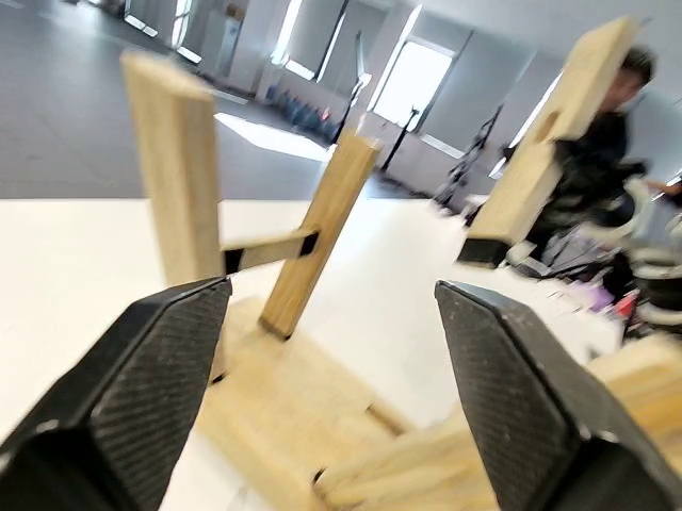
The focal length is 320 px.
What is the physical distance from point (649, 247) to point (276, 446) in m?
0.400

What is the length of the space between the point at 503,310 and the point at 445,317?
28 millimetres

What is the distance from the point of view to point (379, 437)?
0.925ft

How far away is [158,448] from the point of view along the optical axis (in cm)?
6.3

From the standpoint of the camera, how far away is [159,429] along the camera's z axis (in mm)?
63

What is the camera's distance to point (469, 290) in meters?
0.083

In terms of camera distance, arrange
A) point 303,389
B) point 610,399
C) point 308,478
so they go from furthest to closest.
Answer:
point 303,389
point 308,478
point 610,399

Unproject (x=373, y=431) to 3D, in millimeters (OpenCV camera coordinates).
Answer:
(29, 140, 283)

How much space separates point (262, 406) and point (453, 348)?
8.31 inches

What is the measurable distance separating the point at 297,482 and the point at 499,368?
0.210 meters

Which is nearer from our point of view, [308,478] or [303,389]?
[308,478]

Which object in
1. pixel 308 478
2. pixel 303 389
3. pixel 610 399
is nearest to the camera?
pixel 610 399

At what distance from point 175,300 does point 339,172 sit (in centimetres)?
20.5

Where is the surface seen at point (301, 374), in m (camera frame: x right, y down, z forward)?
(-0.037, 0.096, 0.302)

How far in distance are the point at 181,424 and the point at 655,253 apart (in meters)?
0.442

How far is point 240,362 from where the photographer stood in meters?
0.284

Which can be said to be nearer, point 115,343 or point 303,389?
point 115,343

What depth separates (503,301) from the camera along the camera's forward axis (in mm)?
72

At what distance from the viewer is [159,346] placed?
0.063m

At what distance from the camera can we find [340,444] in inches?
10.19

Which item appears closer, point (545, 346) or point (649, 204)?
point (545, 346)

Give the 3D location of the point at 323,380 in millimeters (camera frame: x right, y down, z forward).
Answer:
(-16, 104, 308)

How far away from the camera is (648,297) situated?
359 millimetres
